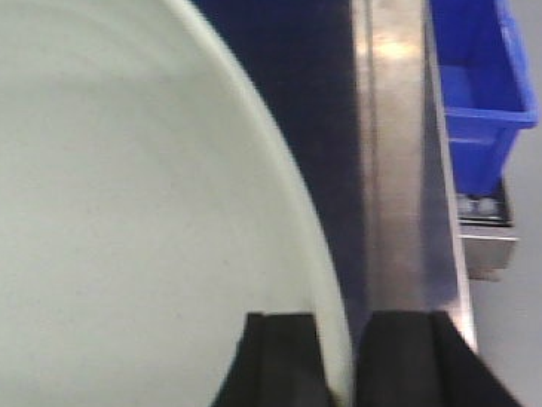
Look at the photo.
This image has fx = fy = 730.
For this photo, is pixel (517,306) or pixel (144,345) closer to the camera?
Depth-wise, of pixel (517,306) and pixel (144,345), the nearer is pixel (144,345).
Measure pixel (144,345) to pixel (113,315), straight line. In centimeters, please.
Pixel (144,345) and pixel (113,315) sit about 1.0 cm from each other.
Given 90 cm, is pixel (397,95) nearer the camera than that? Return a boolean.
true
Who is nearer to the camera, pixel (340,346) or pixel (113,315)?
Between pixel (340,346) and pixel (113,315), the lens is nearest to pixel (340,346).
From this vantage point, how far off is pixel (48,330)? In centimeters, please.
From the lens, pixel (48,330) is about 17.1 cm away.
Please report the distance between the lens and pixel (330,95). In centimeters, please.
Pixel (330,95) appears at a camera distance of 38.4 cm.
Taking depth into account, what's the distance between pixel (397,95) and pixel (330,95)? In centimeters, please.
Between pixel (397,95) and pixel (330,95), the distance is 3.5 cm.
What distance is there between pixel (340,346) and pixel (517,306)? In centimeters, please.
The actual distance between pixel (340,346) and pixel (517,306) is close to 115.2 cm.
